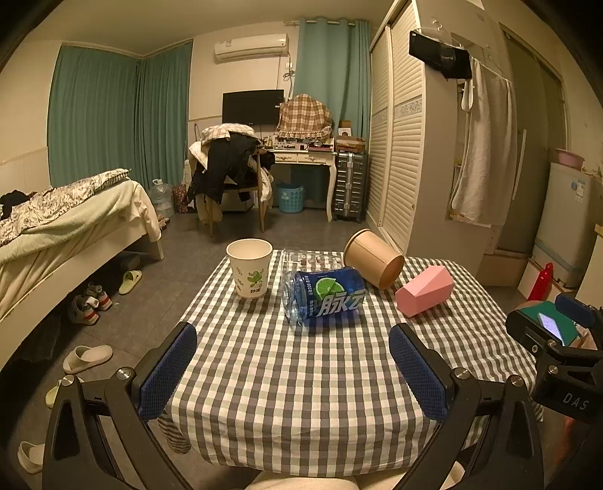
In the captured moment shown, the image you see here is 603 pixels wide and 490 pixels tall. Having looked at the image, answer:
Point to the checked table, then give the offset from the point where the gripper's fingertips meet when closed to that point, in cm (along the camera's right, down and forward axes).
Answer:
[301, 381], offset (1.0, 10.2, 10.2)

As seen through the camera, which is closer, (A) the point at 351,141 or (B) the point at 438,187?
(B) the point at 438,187

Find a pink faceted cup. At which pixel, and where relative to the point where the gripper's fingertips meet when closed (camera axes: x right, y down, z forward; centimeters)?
(424,290), offset (19.9, 1.3, 17.7)

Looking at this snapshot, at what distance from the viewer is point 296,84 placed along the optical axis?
208.3 cm

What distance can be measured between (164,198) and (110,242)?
1.490 m

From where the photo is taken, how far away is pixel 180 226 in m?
2.100

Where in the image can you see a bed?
(56, 225)

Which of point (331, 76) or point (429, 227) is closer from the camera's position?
point (429, 227)

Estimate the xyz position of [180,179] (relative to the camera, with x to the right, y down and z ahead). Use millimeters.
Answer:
(-1544, -1083, 2790)

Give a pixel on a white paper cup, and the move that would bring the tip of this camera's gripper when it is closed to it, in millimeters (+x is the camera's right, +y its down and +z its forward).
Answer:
[249,267], offset (-63, -21, 203)

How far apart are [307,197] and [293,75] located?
1.507 metres

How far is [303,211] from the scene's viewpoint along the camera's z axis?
2580 millimetres

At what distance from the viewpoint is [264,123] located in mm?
2297

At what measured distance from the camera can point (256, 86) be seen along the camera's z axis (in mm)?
2120

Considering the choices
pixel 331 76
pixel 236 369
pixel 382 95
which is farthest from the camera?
pixel 331 76

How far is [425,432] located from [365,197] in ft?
8.512

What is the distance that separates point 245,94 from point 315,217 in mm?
1667

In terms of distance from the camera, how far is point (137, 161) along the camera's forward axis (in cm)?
268.0

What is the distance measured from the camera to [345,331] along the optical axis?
30.4cm

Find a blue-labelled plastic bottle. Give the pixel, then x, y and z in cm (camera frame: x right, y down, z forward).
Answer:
(325, 297), at (4.2, 5.1, 29.8)

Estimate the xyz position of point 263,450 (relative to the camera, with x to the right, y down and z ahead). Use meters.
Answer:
(-0.030, 0.191, 0.171)

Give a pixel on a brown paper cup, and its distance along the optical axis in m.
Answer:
(372,258), 0.372 m

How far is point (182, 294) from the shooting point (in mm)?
1153
